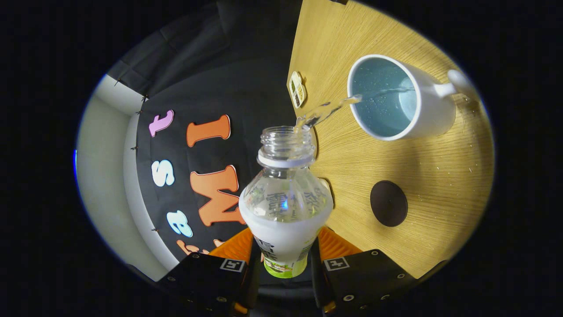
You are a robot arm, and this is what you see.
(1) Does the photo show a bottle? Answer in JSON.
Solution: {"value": true}
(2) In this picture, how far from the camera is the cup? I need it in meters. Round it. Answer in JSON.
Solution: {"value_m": 0.12}
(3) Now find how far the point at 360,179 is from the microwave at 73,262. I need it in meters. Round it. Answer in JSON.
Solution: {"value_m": null}
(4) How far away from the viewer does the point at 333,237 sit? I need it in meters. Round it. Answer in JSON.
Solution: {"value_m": 0.10}
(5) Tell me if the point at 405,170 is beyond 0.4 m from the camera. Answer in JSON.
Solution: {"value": false}
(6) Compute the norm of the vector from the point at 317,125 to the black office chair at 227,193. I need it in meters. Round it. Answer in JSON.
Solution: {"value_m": null}
